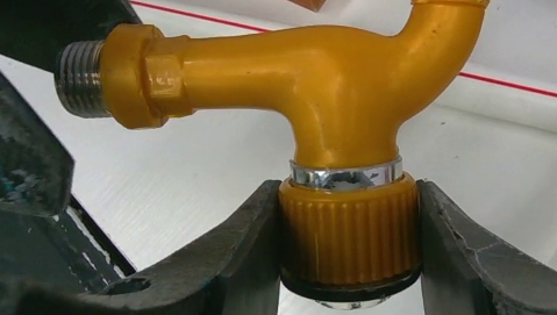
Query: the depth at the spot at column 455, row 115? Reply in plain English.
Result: Somewhere near 26.1cm.
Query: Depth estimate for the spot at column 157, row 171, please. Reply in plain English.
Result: Maybe 30.8cm.
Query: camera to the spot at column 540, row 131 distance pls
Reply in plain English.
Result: Roughly 24.4cm from the viewpoint.
